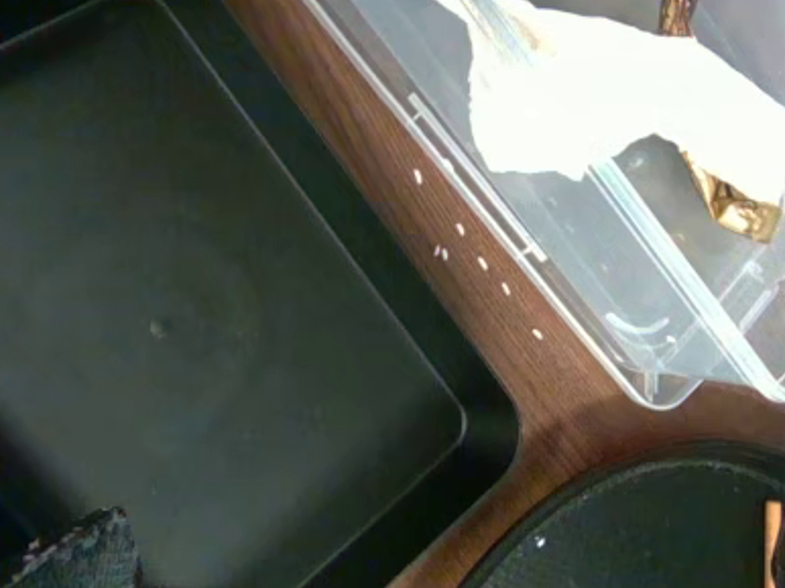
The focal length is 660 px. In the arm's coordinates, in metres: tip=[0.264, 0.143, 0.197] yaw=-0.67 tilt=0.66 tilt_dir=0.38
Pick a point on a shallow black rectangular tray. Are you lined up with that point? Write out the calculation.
Shallow black rectangular tray: at (131, 326)
Spot straight below the gripper: (285, 428)
Gap right in the picture ~ -0.064 m
Gap up in the picture ~ 0.042 m
Picture right, in the arm's axes = (cos(yaw), sin(yaw)) = (cos(-0.67), sin(-0.67)) = (0.784, -0.621)
Picture up, in the arm's axes = (-sin(yaw), cos(yaw)) = (0.621, 0.784)
Move = gap right * picture right + gap up * picture up = -0.064 * (0.784, -0.621) + 0.042 * (0.621, 0.784) = (-0.024, 0.073) m
New position = tip + move = (0.264, 0.143) + (-0.024, 0.073) = (0.240, 0.216) m
Length of the move = sqrt((-0.024)**2 + 0.073**2) = 0.077 m
Lined up (within 0.02 m)? 0.077 >= 0.02, so no
